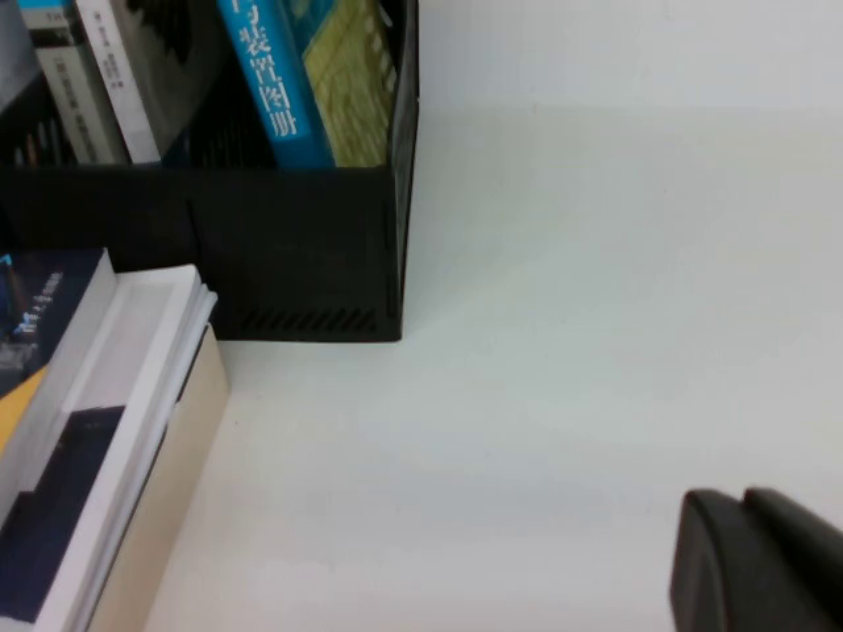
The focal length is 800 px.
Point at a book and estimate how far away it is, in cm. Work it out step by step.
Pixel: (69, 65)
Edge pixels: (50, 89), (98, 71)
Size in pixels = √((98 − 50)² + (89 − 71)²) = 51 px
True size ≈ 2.3 cm
Distance from the camera = focal length × true size / size in pixels = 800 × 2.3 / 51 = 36.1 cm
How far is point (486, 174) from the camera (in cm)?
49.1
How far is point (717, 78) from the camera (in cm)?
55.0
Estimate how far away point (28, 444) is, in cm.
26.7
